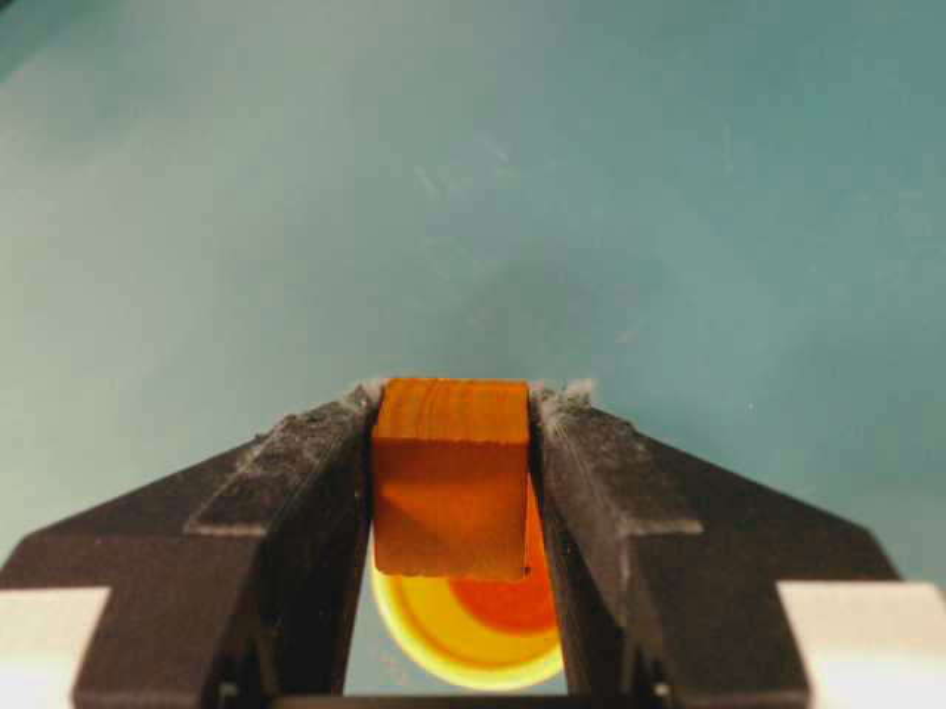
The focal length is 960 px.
Do you think the round orange-yellow cup or the orange block is closer to the camera?
orange block
How wide is the orange block, for grasping purposes in inches?
0.8
What's the distance between the orange block at (451, 473) and the round orange-yellow cup at (472, 640) in inches?
4.3
